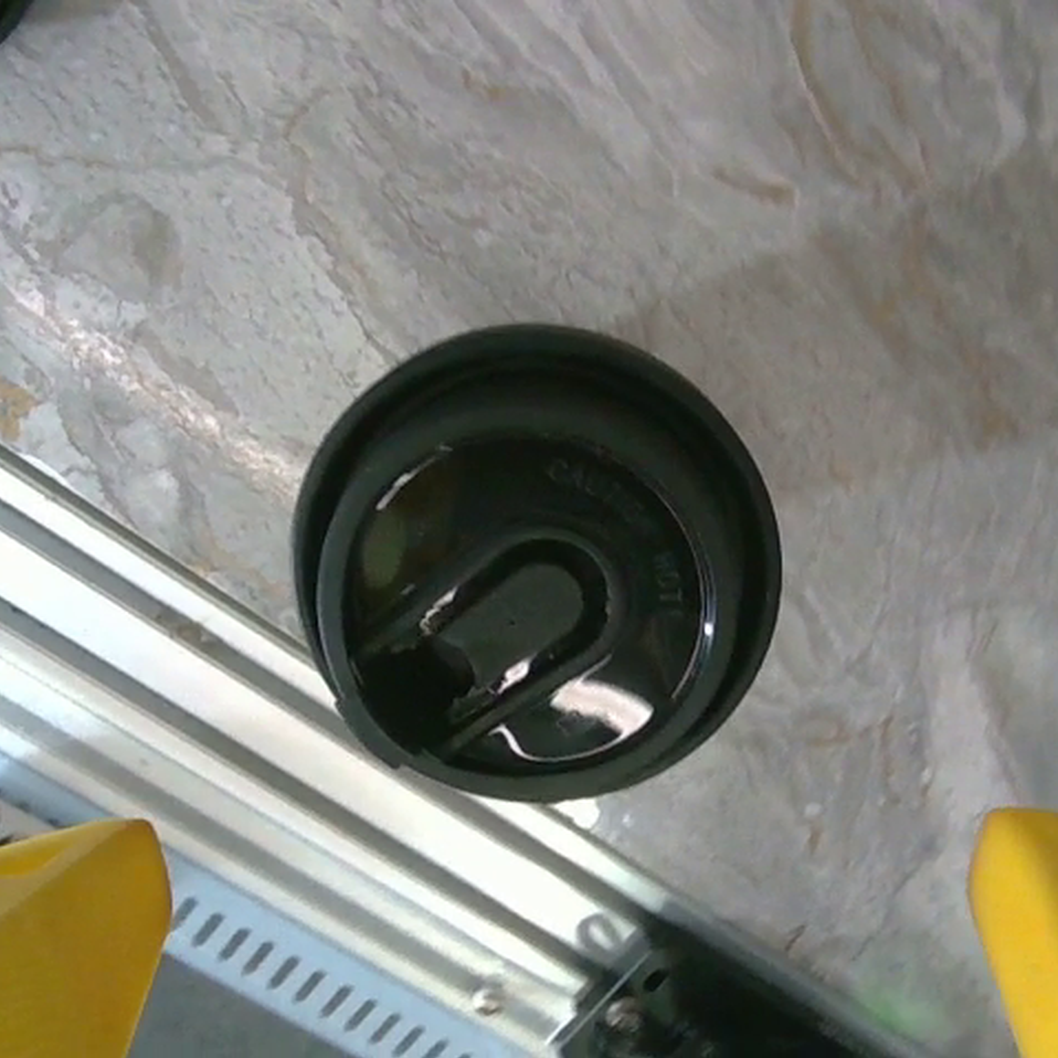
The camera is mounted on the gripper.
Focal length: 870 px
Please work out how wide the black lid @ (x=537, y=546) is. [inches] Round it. Approx. 3in.
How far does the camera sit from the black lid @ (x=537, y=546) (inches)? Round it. Approx. 6in.
